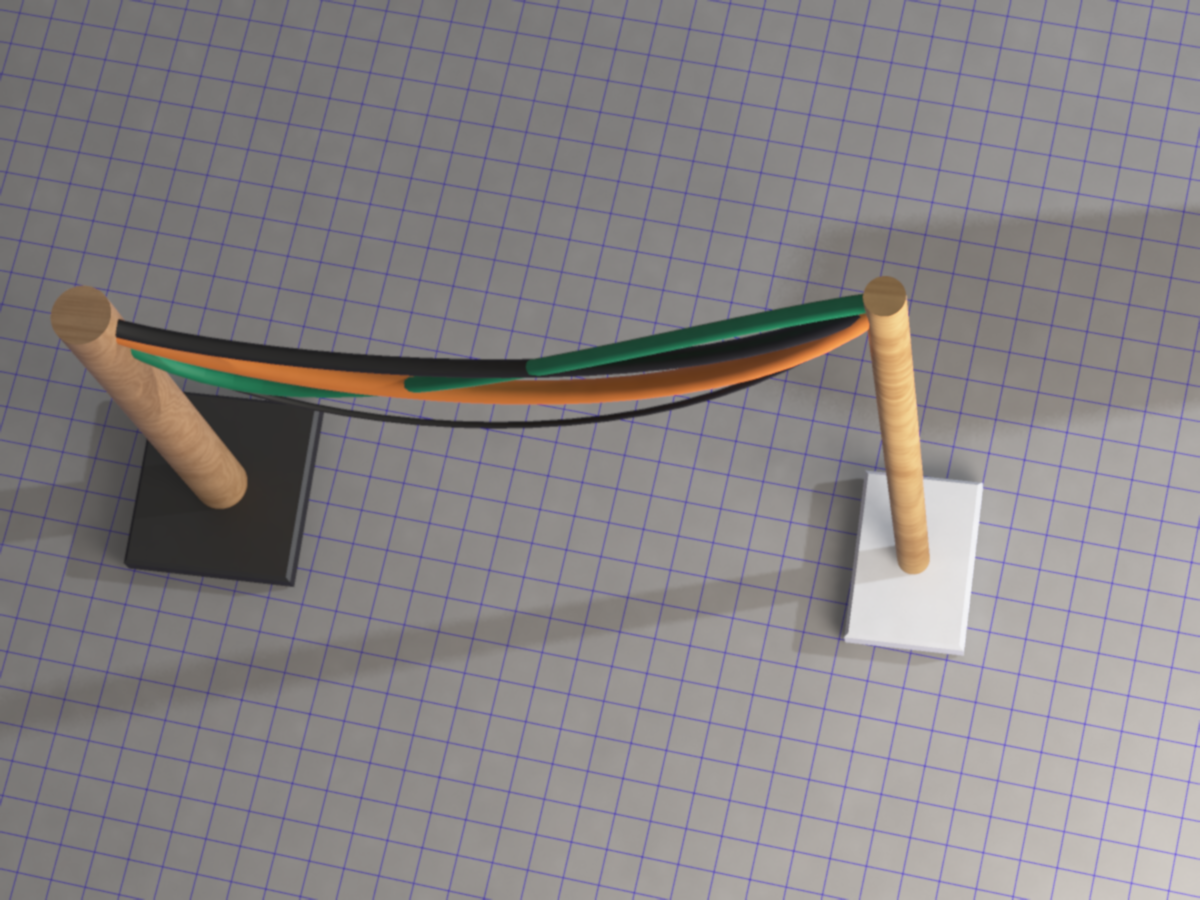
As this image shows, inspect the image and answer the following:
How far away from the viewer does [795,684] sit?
1685 mm

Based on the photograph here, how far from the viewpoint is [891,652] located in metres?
1.684

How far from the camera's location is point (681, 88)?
5.849 feet

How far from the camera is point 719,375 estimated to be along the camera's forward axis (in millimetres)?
1412

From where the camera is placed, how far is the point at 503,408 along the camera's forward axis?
68.66 inches

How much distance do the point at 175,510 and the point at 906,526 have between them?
394 millimetres

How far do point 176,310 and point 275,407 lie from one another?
3.37 inches

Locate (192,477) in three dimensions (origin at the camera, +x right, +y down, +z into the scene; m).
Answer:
(-0.204, 0.014, 1.674)

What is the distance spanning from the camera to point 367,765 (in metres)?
1.699

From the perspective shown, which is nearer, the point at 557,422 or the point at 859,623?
the point at 557,422

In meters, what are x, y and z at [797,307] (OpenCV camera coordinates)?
(0.078, -0.056, 1.324)

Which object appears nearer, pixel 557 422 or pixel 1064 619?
pixel 557 422

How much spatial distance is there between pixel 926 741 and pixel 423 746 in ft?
0.835

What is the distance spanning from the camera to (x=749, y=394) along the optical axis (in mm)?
1730

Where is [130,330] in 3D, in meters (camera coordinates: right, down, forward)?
(-0.208, -0.053, 1.482)

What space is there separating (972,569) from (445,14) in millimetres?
422

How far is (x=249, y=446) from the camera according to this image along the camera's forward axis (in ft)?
5.704

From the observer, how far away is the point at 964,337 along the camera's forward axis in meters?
1.726

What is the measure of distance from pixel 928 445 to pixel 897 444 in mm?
259

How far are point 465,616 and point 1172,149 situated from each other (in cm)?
44.1
